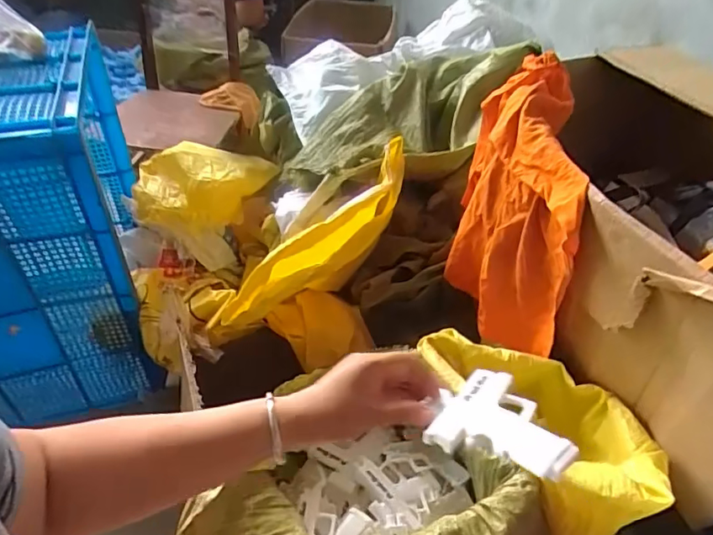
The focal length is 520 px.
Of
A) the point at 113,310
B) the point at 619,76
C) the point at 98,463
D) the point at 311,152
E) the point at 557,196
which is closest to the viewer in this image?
the point at 98,463

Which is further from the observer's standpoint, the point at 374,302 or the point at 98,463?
the point at 374,302

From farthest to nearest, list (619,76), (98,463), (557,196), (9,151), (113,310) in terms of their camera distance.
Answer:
1. (113,310)
2. (619,76)
3. (9,151)
4. (557,196)
5. (98,463)

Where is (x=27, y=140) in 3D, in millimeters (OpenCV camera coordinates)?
(-513, -197, 808)

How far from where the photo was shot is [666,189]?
0.994 meters

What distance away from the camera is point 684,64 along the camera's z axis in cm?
102.9

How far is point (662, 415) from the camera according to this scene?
2.537ft

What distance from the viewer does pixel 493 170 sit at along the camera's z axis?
868 millimetres

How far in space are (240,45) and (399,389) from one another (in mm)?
1591

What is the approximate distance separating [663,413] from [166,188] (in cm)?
102.9

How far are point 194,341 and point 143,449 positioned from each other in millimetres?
655

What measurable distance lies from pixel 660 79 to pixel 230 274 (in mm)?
1021

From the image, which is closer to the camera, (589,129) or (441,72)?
(589,129)

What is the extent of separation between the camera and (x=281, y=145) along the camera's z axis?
1.410 meters

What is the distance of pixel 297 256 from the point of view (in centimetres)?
97.0

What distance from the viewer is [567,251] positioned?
2.413ft

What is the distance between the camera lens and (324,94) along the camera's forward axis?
53.11 inches

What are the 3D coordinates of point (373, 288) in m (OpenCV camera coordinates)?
(0.036, 0.043, 1.093)

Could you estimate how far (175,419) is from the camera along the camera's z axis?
427 mm

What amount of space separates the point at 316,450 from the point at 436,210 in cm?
65.0

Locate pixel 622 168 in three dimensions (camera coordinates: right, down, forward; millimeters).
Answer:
(522, -194, 1017)

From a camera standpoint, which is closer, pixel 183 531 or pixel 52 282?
pixel 183 531

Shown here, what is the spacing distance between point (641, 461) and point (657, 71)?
30.03 inches
